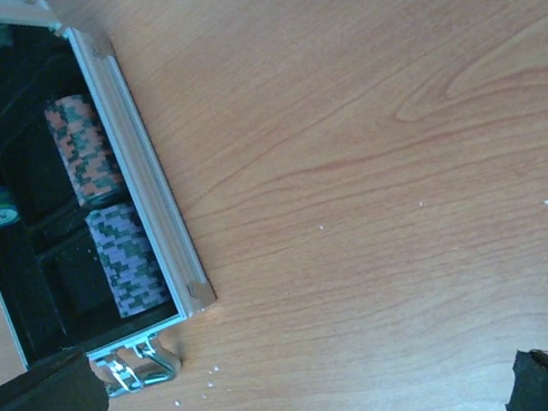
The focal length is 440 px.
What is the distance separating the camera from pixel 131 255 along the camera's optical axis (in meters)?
0.28

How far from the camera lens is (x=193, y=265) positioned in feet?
0.95

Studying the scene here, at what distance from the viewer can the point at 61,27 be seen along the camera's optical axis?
291mm

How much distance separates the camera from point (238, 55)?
264 millimetres

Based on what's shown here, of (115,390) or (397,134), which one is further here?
(115,390)

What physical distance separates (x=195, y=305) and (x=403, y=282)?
0.428ft

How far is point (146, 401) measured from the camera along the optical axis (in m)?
0.35

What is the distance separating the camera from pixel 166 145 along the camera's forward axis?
0.994 ft

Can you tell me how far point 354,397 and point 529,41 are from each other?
20.6 cm

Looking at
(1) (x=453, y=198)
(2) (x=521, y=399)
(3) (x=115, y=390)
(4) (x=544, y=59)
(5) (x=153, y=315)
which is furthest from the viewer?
(3) (x=115, y=390)

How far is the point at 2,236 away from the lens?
0.40 meters

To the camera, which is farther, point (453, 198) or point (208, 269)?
point (208, 269)

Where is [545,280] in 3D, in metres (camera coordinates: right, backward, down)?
(0.124, -0.191, 0.034)

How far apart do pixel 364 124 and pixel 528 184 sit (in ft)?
0.28

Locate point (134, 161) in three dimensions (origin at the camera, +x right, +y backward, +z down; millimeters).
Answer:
(-89, -286, -28)

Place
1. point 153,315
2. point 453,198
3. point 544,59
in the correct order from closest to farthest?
point 544,59
point 453,198
point 153,315

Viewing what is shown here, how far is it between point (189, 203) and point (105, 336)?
0.362ft

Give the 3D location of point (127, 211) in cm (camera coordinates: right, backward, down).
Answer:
(-9.3, -28.4, 0.4)

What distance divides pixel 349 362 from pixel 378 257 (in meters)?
0.07

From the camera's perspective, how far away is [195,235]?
299 millimetres

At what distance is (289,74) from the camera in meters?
0.25

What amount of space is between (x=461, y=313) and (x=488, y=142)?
3.35 inches
